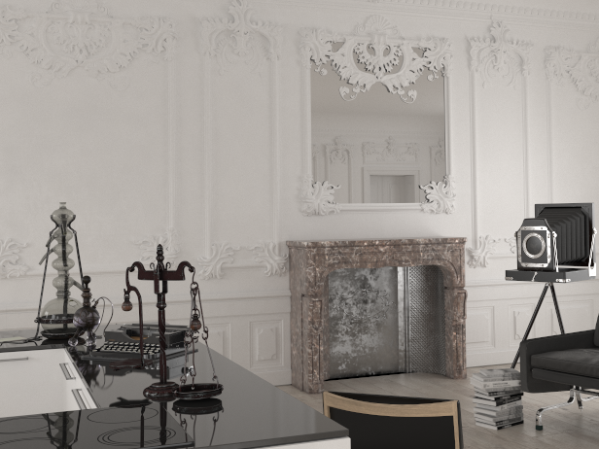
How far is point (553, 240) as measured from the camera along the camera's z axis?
6254 mm

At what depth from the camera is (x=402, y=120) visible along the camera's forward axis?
7838mm

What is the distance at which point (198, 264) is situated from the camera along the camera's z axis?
7230 mm

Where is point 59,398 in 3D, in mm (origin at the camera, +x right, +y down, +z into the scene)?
(-1089, 793, 4039)

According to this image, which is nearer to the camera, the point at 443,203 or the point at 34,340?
the point at 34,340

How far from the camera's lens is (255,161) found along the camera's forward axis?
7.38 meters

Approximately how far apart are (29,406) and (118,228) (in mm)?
3126

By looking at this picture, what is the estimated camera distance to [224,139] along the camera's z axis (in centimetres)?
729

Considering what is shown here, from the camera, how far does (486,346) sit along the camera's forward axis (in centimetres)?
813

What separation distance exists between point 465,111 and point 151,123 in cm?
295

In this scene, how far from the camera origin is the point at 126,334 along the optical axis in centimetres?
370

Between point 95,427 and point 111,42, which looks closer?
point 95,427

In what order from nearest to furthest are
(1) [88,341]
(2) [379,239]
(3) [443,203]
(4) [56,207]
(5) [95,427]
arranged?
(5) [95,427]
(1) [88,341]
(4) [56,207]
(2) [379,239]
(3) [443,203]

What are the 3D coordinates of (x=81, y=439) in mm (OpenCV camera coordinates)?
(-555, 549, 2264)

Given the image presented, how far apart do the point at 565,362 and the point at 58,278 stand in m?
3.17

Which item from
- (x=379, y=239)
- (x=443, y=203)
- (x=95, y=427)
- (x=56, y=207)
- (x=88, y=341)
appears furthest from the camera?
(x=443, y=203)

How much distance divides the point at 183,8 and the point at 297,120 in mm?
1340

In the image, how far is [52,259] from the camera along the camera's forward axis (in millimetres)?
6852

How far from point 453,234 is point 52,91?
3.75 m

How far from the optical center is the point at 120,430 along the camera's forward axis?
2.35 m

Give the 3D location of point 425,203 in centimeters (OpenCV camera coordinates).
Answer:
(117, -19, 789)

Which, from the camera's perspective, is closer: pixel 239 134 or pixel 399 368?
pixel 239 134

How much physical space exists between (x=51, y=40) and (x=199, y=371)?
174 inches
